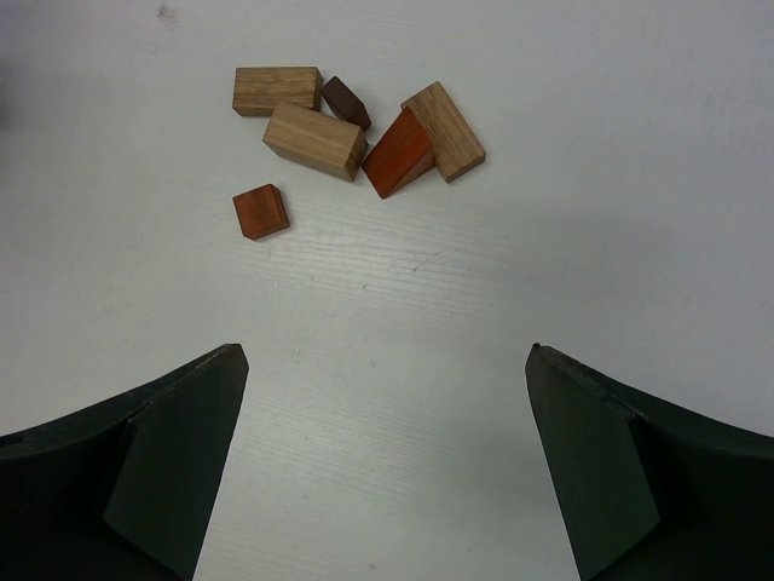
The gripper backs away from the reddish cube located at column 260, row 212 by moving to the right.
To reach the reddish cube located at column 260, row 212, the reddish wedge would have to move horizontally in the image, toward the left.
